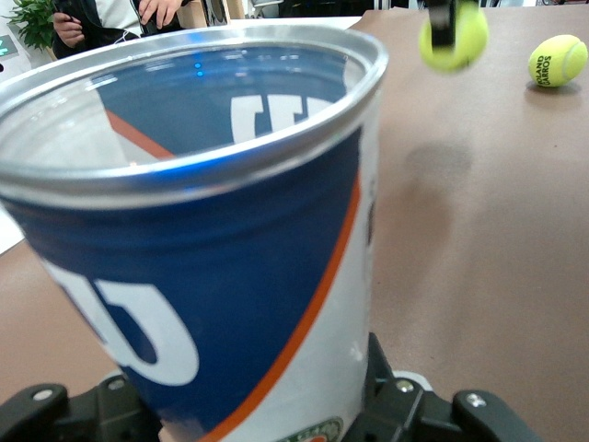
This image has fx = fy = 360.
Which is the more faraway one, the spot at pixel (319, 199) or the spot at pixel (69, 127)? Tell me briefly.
My answer is the spot at pixel (69, 127).
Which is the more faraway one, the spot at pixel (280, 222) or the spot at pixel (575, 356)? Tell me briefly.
My answer is the spot at pixel (575, 356).
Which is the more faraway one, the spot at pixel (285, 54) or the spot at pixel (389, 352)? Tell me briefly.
My answer is the spot at pixel (389, 352).
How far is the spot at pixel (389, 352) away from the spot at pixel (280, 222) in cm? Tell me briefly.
The distance is about 20.0 centimetres.
